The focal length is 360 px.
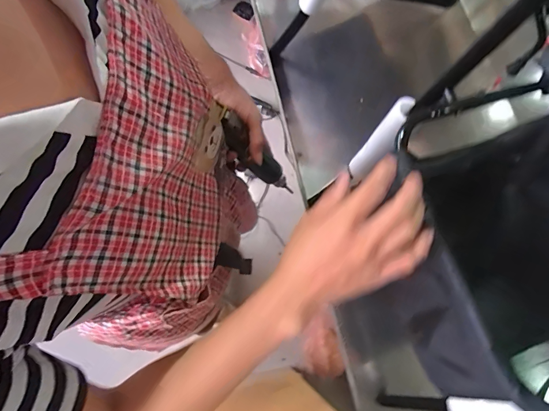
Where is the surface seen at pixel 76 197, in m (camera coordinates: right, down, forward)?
(-0.118, -0.005, 0.217)

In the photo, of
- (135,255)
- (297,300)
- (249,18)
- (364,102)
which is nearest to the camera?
(135,255)

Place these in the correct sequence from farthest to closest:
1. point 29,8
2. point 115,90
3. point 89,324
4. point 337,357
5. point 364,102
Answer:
point 337,357 > point 364,102 > point 89,324 > point 115,90 > point 29,8

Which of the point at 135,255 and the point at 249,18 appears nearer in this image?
the point at 135,255

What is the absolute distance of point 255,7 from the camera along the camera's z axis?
839mm

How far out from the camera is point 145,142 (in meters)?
0.265

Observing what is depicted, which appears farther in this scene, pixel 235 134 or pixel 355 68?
pixel 355 68

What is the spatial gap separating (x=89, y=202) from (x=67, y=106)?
0.194 ft

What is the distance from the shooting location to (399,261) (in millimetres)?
312

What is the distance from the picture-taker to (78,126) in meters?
0.212

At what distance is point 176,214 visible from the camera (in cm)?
31.3

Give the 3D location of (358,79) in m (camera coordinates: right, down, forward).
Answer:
(0.189, -0.282, 0.811)

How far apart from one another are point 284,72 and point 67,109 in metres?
0.681

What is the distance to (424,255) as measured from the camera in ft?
1.043

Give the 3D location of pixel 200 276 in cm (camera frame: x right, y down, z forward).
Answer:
(-6.9, 6.7, 34.2)

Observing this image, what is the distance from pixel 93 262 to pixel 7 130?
0.099 metres

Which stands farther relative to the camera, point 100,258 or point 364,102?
point 364,102

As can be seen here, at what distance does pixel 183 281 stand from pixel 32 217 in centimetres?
14.5

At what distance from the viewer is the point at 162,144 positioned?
278 millimetres

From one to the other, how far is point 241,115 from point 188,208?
0.617 feet

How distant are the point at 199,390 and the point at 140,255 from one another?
0.133m

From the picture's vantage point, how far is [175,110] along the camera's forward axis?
0.289m

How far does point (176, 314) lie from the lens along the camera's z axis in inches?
18.45
